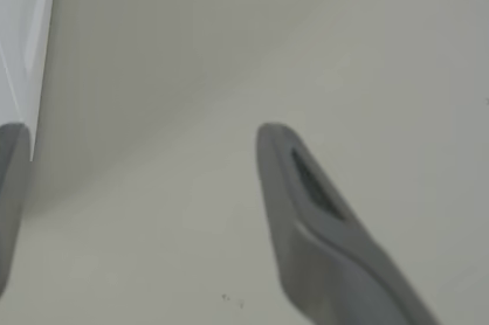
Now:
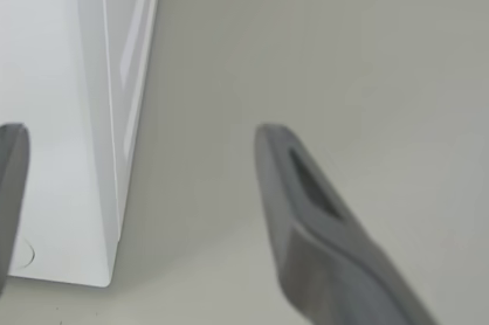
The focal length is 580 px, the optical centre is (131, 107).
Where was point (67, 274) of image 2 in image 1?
out of view
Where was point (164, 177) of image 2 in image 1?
[79, 95]
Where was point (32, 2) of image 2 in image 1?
out of view
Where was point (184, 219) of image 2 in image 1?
[102, 135]
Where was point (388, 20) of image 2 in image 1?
out of view
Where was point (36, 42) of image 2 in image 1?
out of view
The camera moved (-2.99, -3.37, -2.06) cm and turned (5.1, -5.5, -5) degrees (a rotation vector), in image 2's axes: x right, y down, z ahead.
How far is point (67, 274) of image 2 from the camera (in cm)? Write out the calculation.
Same point in image 1: out of view, so can't triangulate
Estimated depth ≈ 46.5 cm
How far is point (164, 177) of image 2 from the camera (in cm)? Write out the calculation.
Same point in image 1: (79, 95)
Lens distortion: small
Corrected for the turn = (79, 95) rotated by (-5.1, 5.5, 5) degrees = (134, 145)
Shift in y = 145 - 177 = -32 px
Pixels from centre = 145 - 107 = 38 px
Depth = (focal length × move down - pixels from centre × move ahead) / shift = (580 × (-3.37) - 38 × (-2.06)) / (-32) = (-1954.6 - (-78.28)) / (-32) = -1876.32 / (-32) = 58.6 cm
